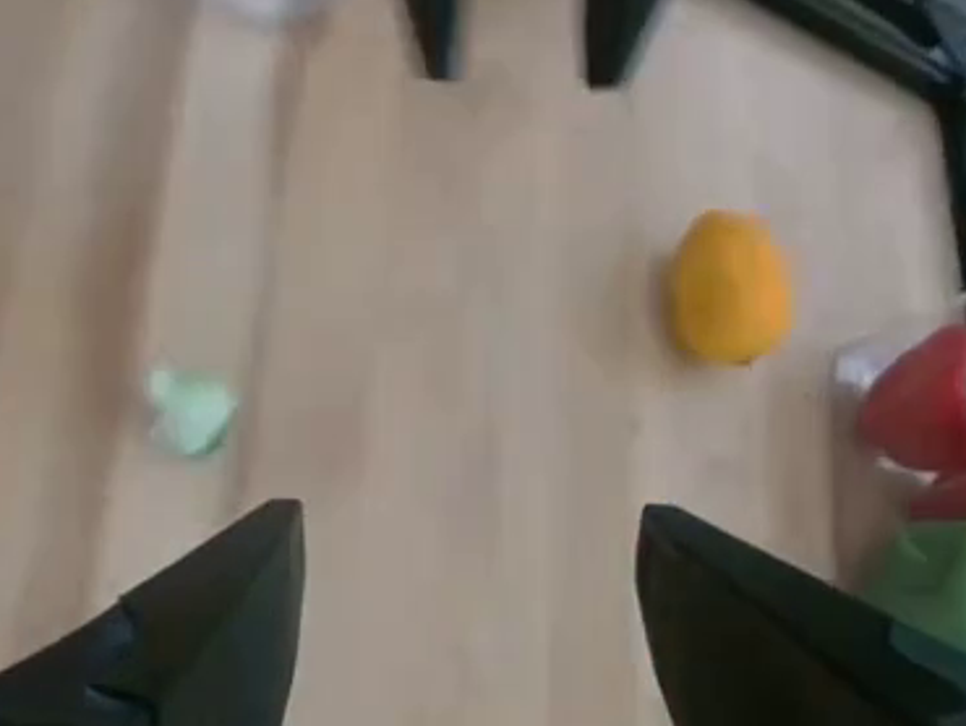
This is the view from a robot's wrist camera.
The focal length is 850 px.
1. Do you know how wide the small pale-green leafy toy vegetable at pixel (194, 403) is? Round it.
~3 centimetres.
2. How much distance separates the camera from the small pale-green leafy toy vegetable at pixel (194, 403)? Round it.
~31 centimetres.
